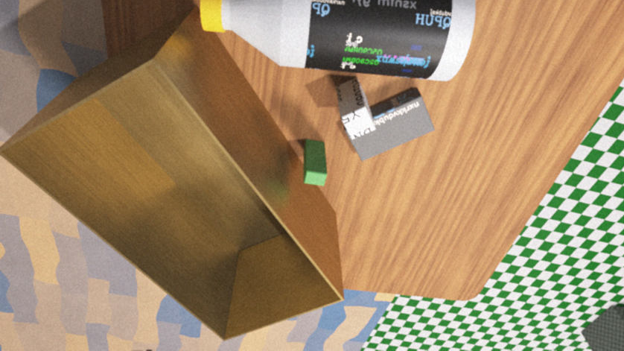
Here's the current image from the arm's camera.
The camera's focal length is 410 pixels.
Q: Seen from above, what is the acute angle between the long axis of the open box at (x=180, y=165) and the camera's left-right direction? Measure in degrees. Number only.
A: 62
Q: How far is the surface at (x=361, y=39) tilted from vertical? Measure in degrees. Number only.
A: 89
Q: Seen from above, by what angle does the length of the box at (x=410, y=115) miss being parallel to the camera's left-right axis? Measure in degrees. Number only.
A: 28
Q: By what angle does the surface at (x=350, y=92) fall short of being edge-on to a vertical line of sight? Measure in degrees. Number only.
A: 0
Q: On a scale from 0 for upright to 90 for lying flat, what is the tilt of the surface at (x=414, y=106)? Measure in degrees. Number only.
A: 90
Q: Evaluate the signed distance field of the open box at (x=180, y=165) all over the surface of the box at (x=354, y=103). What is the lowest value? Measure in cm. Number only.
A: 6.2
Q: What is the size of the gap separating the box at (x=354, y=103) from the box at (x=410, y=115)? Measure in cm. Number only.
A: 1.2
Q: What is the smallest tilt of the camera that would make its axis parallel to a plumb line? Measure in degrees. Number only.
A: 37
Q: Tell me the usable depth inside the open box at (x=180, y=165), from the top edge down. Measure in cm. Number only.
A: 10.7
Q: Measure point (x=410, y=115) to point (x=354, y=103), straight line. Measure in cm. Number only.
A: 6.3
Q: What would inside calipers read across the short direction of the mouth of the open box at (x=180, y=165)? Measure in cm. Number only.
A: 11.8
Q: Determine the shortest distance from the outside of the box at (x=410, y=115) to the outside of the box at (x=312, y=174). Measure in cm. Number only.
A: 2.4
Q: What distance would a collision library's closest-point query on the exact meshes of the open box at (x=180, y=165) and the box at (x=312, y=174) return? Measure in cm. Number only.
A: 0.8
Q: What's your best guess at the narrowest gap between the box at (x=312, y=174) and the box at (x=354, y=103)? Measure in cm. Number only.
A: 4.0
